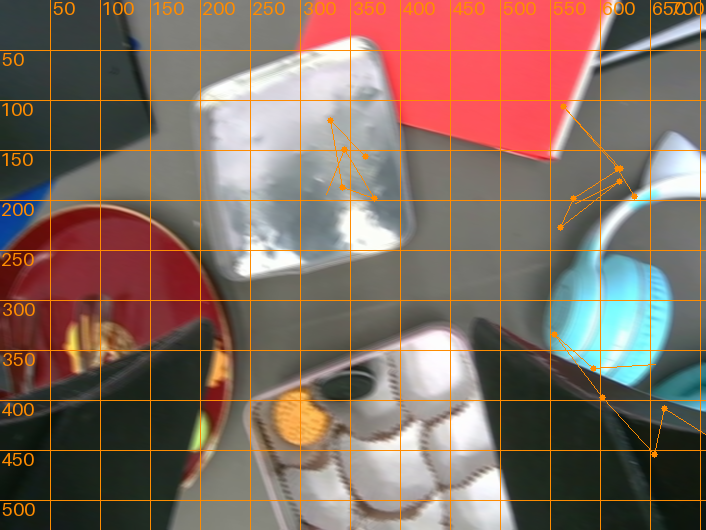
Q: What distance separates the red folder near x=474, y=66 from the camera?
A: Roughly 33.7 centimeters from the viewpoint.
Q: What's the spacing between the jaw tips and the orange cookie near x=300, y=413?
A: The fingertips are 24.7 centimeters from the orange cookie near x=300, y=413.
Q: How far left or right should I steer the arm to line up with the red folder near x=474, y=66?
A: Around 10.0 centimeters to the right.
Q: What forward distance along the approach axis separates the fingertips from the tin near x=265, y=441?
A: Roughly 4.0 centimeters.
